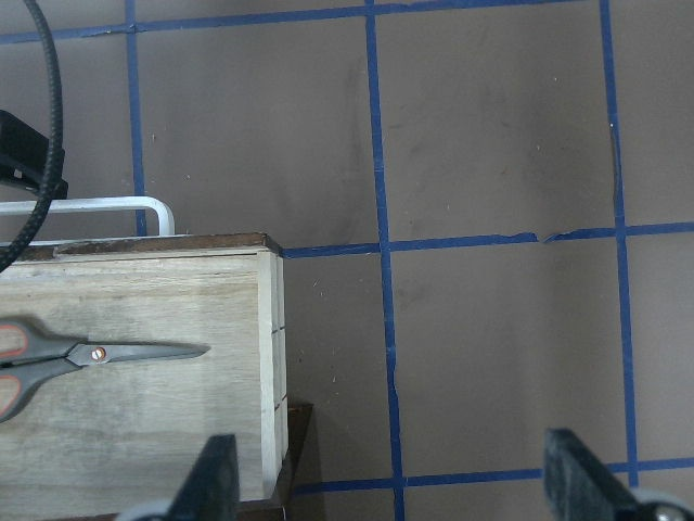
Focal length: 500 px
Determine the left-right offset of the scissors at 33,357 from the fingertips.
Left 25.6 centimetres.

The scissors at 33,357: how far in front of the fingers, along the direction the hand points?
~21.9 centimetres.

